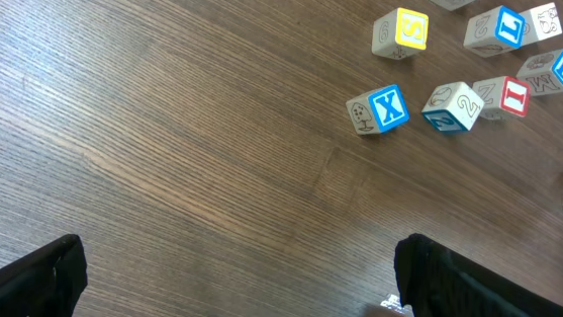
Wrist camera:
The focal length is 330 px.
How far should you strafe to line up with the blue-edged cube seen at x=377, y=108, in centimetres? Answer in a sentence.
For the fingers to line up with the blue-edged cube seen at x=377, y=108, the hand should shift 10.0 centimetres right.

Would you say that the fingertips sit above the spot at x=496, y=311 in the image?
Yes.

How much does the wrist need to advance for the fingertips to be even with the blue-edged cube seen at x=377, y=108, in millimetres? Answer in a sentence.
Along where the gripper points, the separation between its tips and the blue-edged cube seen at x=377, y=108 is 160 millimetres.

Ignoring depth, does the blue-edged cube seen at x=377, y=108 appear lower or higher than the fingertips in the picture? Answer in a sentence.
In the picture, the blue-edged cube seen at x=377, y=108 appears higher than the fingertips.

